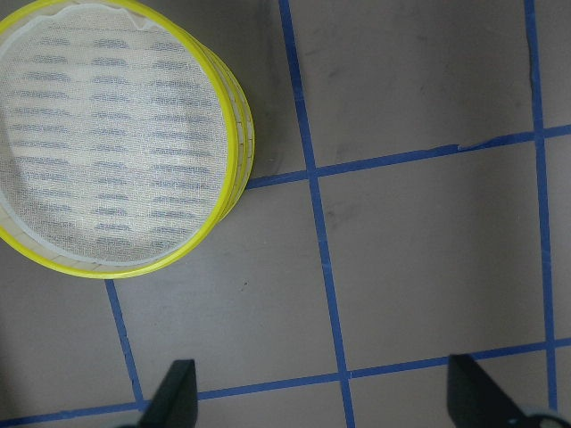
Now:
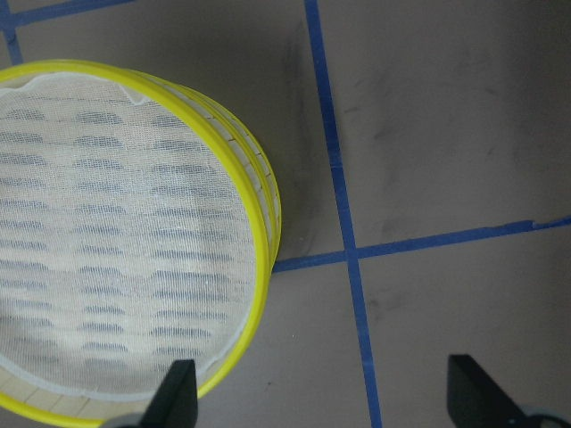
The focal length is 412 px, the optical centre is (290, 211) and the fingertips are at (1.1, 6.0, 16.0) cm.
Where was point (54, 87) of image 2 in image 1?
[78, 18]
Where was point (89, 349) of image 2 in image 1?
[100, 229]
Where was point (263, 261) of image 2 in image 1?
[234, 154]
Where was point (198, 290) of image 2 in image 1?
[186, 180]
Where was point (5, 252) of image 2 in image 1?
[35, 150]
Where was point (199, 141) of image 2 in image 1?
[187, 60]
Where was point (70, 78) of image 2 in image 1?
[90, 9]
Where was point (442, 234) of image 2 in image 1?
[385, 156]
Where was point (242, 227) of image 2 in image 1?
[219, 128]
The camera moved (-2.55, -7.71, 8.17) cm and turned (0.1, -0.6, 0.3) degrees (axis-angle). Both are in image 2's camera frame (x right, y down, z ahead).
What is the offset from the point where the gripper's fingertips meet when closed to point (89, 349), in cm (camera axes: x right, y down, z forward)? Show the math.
Match in image 1: (100, 229)
Lens distortion: small
Corrected for the turn = (100, 229) rotated by (-0.1, 0.6, -0.3) degrees = (105, 231)
Shift in y = 231 - 349 = -118 px
Pixels from centre = 231 - 211 = 20 px
Depth = (focal length × move down - pixels from centre × move ahead) / shift = (412 × (-7.71) - 20 × 8.17) / (-118) = (-3176.52 - 163.4) / (-118) = -3339.92 / (-118) = 28.3 cm
Right of the camera ≈ -13.9 cm
Down from the camera ≈ 9.6 cm
From the fingertips = (right, down, depth) - fingertips = (-13.9, 9.6, 28.3) - (1.1, 6.0, 16.0) = (-15.0, 3.6, 12.3) cm
Would closing now pinch that exact spot? no
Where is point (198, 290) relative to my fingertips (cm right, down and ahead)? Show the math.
Match in image 1: (186, 180)
Lens distortion: small
Corrected for the turn = (186, 180) rotated by (-0.1, 0.6, -0.3) degrees = (190, 181)
Shift in y = 181 - 290 = -109 px
Pixels from centre = 181 - 211 = -30 px
Depth = (focal length × move down - pixels from centre × move ahead) / shift = (412 × (-7.71) - (-30) × 8.17) / (-109) = (-3176.52 - (-245.1)) / (-109) = -2931.42 / (-109) = 26.9 cm
Right of the camera = (x - centre x) × depth / focal length = (198 - 290) × 26.9 / 412 = -6.0 cm
Down from the camera = (y - centre y) × depth / focal length = (290 - 211) × 26.9 / 412 = 5.2 cm
From the fingertips = (right, down, depth) - fingertips = (-6.0, 5.2, 26.9) - (1.1, 6.0, 16.0) = (-7.1, -0.8, 10.9) cm
Would closing now pinch that exact spot? no
